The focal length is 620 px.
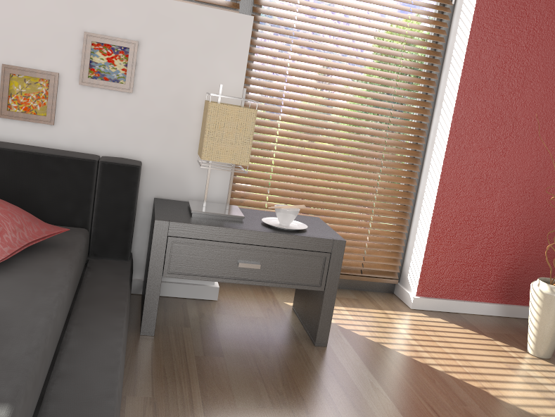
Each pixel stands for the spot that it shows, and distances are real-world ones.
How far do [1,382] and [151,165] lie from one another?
1473mm

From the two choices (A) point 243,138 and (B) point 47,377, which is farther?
(A) point 243,138

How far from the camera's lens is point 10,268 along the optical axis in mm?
1797

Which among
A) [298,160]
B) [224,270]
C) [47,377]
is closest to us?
[47,377]

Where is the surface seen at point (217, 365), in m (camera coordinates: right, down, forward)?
(-0.20, 0.52, 2.09)

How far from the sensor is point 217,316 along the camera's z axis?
8.30 feet

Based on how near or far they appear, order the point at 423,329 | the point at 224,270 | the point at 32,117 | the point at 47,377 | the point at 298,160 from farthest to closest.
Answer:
the point at 298,160
the point at 423,329
the point at 32,117
the point at 224,270
the point at 47,377

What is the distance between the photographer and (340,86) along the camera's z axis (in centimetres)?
299

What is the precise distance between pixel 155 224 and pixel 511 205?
1.79 meters

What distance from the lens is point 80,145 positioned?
2.49 meters

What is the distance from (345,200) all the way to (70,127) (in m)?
1.31

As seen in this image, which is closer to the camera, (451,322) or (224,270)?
(224,270)

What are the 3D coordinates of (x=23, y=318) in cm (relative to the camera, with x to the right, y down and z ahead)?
(-59, 25, 147)

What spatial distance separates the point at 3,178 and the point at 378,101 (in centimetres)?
168

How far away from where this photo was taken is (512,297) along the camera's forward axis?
314 cm

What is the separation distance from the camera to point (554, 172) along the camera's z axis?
3041mm

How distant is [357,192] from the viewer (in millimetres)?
3069

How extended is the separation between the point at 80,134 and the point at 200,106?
0.48 meters

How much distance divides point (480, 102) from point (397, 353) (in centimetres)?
126

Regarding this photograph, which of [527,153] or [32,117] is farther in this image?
[527,153]

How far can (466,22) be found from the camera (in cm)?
285

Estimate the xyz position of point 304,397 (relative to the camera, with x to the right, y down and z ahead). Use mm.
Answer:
(87, 593, 1959)

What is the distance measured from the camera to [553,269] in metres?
3.16
